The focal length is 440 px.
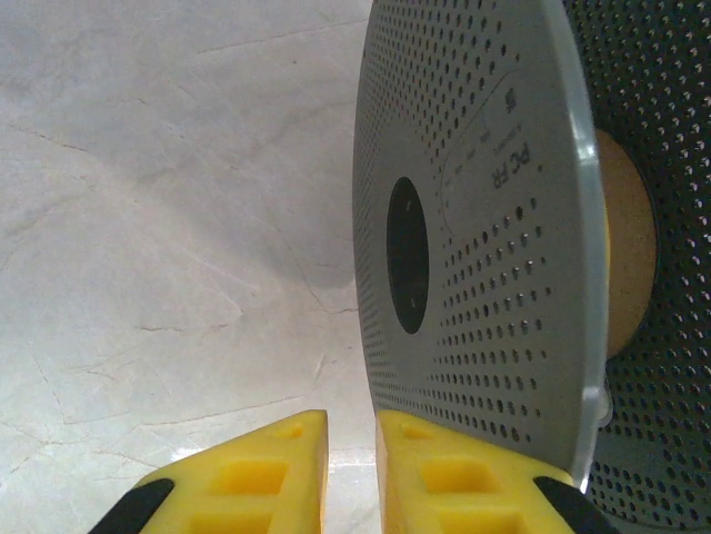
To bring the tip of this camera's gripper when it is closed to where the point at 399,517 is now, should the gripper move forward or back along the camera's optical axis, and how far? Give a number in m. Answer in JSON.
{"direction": "back", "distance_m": 0.032}

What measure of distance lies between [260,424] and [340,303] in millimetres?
83

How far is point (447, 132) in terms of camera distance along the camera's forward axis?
0.093 m

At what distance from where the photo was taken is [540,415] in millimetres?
70

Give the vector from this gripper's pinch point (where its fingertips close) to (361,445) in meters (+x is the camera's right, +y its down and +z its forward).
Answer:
(0.006, 0.069, 0.164)

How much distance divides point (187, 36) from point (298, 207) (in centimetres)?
11.2

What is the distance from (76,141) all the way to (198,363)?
0.447 feet

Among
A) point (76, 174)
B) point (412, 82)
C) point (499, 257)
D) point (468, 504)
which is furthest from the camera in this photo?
point (76, 174)

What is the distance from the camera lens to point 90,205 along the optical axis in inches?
9.18

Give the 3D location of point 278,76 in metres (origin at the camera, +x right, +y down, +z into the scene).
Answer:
(-0.040, -0.108, 0.245)

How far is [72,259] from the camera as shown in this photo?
0.232 meters

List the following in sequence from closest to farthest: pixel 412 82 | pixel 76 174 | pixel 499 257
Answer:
1. pixel 499 257
2. pixel 412 82
3. pixel 76 174

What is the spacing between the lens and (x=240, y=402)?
0.808 ft

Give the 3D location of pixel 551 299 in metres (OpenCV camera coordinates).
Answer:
(0.030, 0.005, 0.065)

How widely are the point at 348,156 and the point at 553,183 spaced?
7.85 inches

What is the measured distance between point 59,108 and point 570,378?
0.886 feet

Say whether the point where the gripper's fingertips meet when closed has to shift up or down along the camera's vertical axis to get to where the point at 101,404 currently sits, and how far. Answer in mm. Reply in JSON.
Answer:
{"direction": "down", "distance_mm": 39}

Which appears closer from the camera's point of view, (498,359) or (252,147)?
(498,359)

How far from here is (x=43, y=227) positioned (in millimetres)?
230

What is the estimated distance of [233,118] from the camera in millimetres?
243

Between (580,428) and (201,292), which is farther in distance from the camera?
(201,292)

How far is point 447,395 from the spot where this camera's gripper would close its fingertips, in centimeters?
2.6

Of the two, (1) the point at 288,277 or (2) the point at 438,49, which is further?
(1) the point at 288,277

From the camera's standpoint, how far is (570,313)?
2.42 inches

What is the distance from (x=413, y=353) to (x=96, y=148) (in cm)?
20.8

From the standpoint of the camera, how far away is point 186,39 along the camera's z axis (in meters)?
0.238

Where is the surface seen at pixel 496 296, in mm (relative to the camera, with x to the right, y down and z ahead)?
(27, 5, 80)
